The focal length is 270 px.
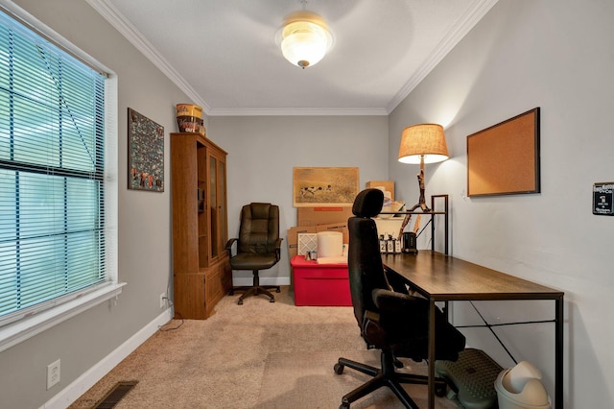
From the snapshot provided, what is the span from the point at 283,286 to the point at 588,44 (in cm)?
378

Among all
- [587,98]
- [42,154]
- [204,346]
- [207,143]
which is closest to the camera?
[587,98]

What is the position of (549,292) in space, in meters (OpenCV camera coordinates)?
(1.15, 0.42, 1.29)

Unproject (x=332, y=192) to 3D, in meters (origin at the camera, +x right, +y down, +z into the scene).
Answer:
(0.38, -0.18, 4.11)

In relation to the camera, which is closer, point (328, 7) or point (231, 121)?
point (328, 7)

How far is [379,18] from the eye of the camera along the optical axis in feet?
6.84

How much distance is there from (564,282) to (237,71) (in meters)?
3.13

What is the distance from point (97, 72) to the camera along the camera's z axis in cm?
197

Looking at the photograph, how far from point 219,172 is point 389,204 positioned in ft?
7.46

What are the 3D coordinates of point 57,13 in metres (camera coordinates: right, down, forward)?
(-1.48, -1.13, 1.62)

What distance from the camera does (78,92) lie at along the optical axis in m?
1.81

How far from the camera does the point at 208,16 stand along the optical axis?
206cm

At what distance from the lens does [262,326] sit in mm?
2729

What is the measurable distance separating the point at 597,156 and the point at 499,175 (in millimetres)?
575

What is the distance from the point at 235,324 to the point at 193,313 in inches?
19.7

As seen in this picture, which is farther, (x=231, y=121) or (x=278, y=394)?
(x=231, y=121)

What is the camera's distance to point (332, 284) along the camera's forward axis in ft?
10.7

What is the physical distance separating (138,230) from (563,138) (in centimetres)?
299

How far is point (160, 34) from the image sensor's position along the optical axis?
2.30 metres

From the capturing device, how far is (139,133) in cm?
239

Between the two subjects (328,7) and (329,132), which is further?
(329,132)

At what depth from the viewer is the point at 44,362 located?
4.98ft

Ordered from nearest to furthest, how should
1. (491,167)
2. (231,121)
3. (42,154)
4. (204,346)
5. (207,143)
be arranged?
(42,154) < (491,167) < (204,346) < (207,143) < (231,121)
